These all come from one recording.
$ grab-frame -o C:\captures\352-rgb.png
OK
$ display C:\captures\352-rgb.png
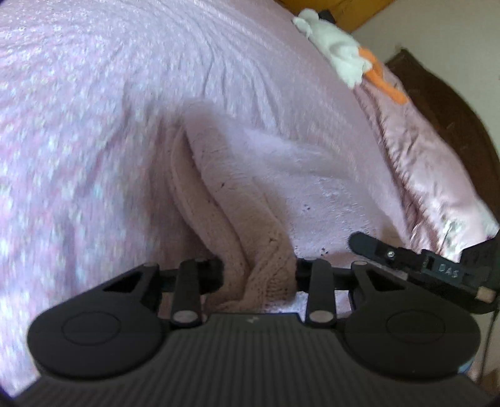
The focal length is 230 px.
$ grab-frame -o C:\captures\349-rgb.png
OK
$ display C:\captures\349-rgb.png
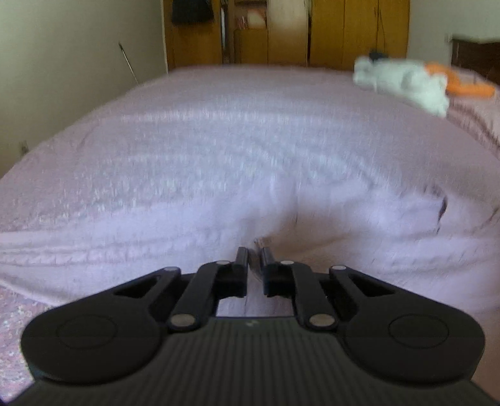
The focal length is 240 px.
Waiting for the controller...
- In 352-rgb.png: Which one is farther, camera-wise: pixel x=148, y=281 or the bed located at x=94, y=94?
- The bed located at x=94, y=94 is deeper.
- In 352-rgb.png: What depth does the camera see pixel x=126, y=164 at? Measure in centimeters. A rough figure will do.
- Its depth is about 18 cm.
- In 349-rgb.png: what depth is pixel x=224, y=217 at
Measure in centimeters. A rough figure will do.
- About 23 cm from the camera.
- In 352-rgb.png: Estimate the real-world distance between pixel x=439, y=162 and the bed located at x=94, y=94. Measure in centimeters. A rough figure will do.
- Straight line: 133 cm.
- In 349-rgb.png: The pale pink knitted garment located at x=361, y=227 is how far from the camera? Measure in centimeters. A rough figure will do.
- Around 22 cm.
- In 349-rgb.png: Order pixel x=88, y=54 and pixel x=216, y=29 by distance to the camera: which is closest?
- Looks like pixel x=88, y=54.
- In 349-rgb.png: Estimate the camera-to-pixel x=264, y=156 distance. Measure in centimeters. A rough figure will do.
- Depth: 33 cm.
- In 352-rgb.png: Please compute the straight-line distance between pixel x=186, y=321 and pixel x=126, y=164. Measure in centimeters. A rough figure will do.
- It's about 16 cm.
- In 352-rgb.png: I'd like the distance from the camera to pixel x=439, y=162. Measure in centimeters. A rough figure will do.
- Its depth is about 90 cm.
